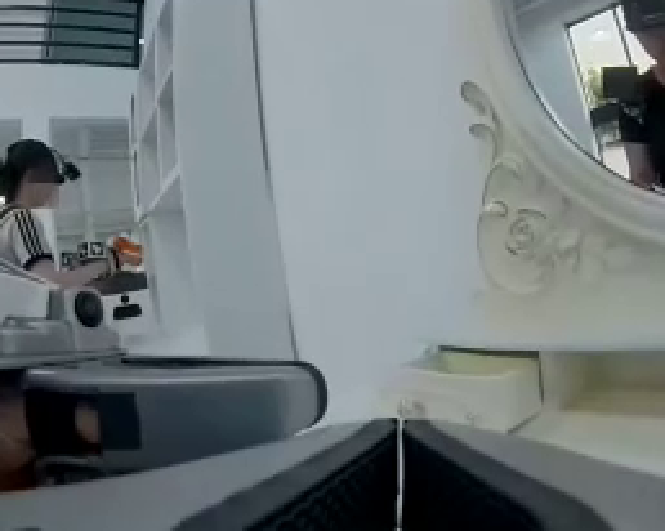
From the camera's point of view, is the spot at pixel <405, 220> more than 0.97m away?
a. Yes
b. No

b

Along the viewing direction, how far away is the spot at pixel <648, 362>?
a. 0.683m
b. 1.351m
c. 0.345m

c

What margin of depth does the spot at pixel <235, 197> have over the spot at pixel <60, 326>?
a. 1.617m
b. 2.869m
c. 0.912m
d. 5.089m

c

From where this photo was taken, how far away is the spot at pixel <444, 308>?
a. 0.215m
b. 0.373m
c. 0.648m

c

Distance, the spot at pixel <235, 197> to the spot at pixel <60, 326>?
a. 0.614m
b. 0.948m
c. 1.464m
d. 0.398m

b

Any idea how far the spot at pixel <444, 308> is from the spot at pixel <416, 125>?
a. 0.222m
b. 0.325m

b

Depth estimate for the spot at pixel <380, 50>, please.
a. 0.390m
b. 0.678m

b

